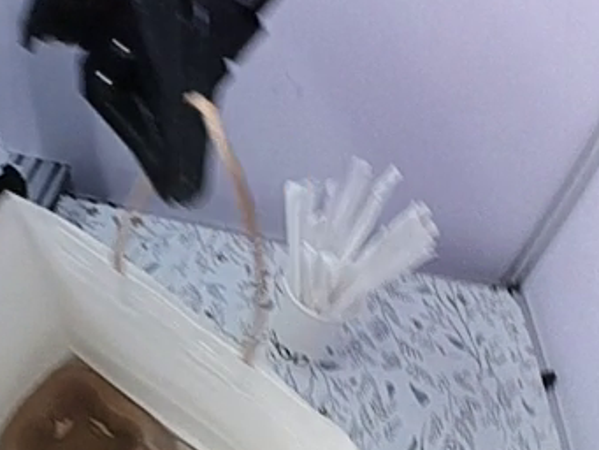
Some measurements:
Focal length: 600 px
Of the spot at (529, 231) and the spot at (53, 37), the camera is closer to the spot at (53, 37).
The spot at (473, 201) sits 87.4 cm from the camera.
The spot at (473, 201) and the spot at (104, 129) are 54.6 cm apart.
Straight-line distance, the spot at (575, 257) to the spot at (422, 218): 38.0 cm.
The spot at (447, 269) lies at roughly 96.2 cm from the camera.
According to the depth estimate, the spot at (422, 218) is 57.8 cm from the camera.
